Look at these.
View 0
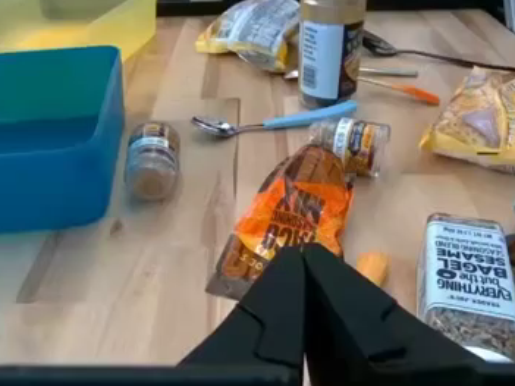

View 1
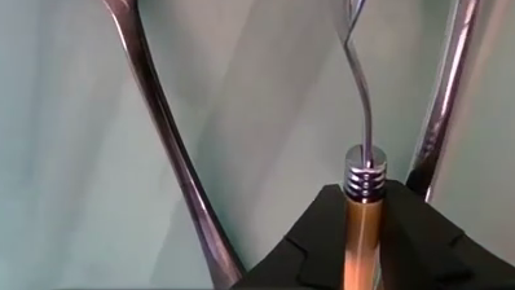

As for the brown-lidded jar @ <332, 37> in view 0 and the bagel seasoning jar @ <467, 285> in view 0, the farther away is the brown-lidded jar.
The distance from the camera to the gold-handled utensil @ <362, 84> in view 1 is 0.105 m.
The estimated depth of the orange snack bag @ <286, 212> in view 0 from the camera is 0.316 m.
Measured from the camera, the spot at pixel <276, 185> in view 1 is 0.124 m away.
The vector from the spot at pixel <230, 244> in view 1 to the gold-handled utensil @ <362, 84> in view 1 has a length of 0.066 m.
